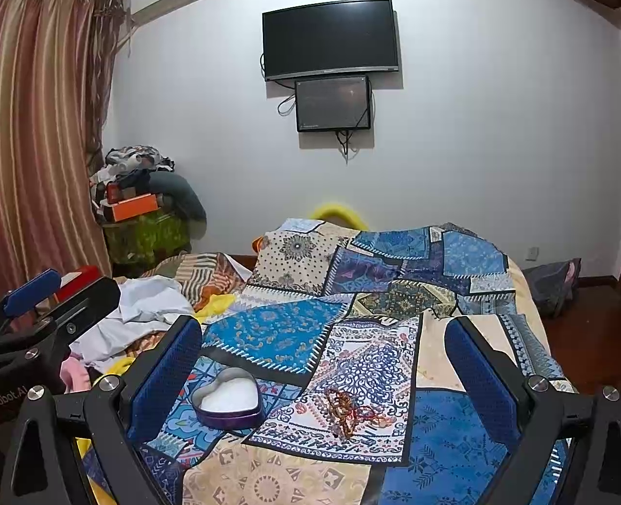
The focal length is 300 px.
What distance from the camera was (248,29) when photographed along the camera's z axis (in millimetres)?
1422

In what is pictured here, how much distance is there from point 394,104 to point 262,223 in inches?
41.88

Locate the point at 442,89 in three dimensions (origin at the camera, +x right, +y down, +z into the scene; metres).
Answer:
(0.698, -0.861, 1.311)

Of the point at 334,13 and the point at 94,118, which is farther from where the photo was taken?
the point at 94,118

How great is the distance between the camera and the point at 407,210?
1621 mm

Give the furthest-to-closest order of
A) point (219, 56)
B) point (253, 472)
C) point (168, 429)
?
1. point (219, 56)
2. point (168, 429)
3. point (253, 472)

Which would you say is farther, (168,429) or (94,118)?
(94,118)

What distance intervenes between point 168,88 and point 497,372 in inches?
87.81

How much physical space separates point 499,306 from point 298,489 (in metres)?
0.629

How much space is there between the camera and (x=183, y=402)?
0.388 meters

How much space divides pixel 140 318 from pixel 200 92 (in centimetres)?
148.4

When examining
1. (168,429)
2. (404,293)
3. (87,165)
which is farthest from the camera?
(87,165)

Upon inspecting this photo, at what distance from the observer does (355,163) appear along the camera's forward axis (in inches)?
62.72

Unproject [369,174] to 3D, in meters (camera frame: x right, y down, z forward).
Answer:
(0.325, -0.428, 1.598)

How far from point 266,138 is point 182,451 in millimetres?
1648

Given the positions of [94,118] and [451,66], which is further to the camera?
[94,118]

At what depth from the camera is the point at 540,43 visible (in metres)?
1.013

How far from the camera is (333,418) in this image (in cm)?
32.0

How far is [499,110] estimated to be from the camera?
1260 mm

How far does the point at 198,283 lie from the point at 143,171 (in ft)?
2.878

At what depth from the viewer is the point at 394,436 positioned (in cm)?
27.1

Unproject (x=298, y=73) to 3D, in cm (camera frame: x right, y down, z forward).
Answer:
(-7.3, -95.8, 140.6)

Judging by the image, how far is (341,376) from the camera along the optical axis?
14.99 inches
